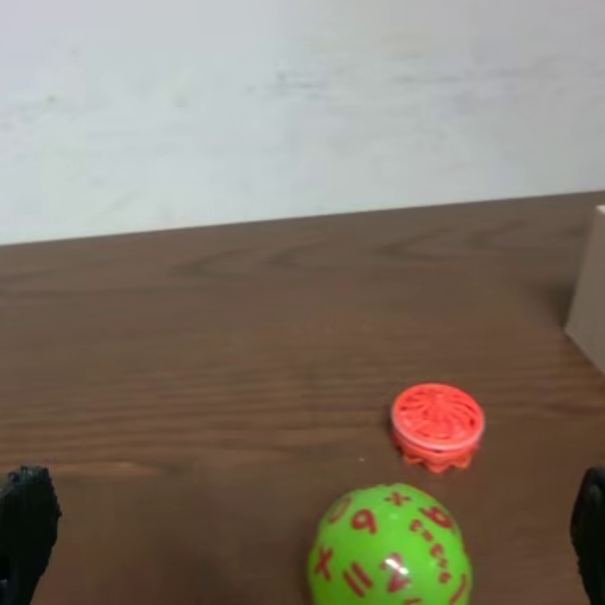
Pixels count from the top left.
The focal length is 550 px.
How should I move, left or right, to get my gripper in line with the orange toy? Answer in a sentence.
To line up with the orange toy, the gripper must shift right.
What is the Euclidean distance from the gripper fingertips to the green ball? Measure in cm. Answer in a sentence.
The distance from the fingertips to the green ball is 12.3 centimetres.
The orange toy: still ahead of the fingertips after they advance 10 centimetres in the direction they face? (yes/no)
Yes.
